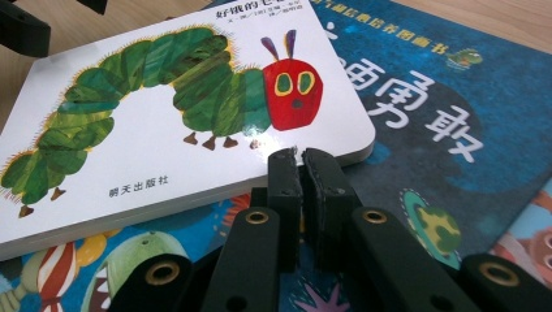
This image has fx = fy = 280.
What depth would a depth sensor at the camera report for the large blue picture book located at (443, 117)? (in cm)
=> ~11.7 cm
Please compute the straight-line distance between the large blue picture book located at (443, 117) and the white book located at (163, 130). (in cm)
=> ~11.7 cm
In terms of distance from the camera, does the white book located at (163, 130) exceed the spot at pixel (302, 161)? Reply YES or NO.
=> YES
